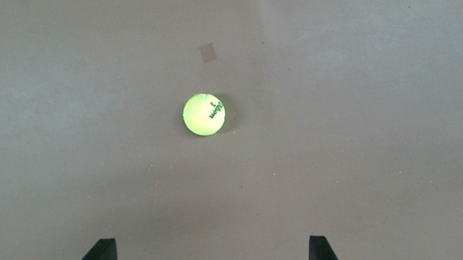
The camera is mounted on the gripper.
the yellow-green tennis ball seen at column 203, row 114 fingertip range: 35 cm
